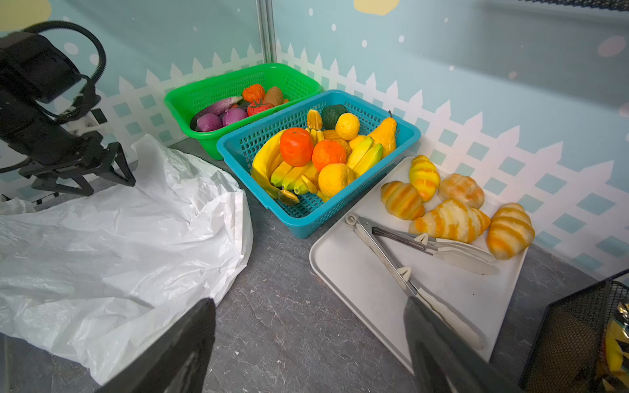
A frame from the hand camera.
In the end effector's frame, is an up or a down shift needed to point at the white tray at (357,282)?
down

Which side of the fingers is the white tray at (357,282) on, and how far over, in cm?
right: 8.1 centimetres

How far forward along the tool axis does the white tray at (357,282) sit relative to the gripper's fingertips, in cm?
19.2 centimetres

